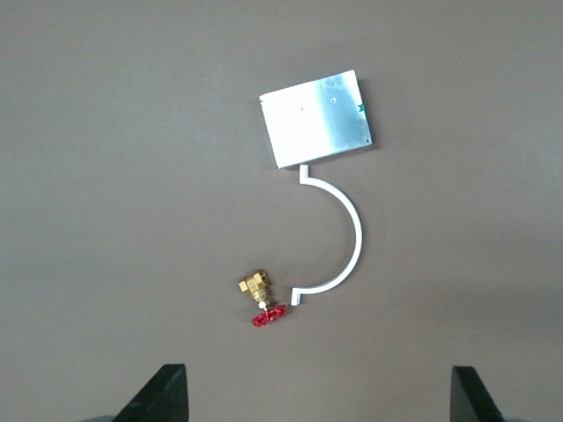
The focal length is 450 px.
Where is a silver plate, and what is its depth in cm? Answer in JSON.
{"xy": [316, 118], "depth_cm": 59.1}
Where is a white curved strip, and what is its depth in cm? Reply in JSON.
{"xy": [305, 180], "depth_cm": 61.7}
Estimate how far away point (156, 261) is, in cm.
66.2
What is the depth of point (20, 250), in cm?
67.1
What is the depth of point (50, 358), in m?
0.687
